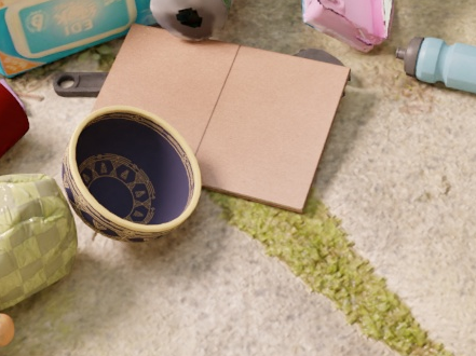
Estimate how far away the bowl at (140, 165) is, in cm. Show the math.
Endpoints: (61, 175), (201, 176)
True size ≈ 11.3 cm
Size in the image = √((201 − 61)² + (176 − 175)²) = 140 px
Focal length ≈ 990 px
Depth = focal length × true size / size in the image = 990 × 11.3 / 140 = 79.9 cm
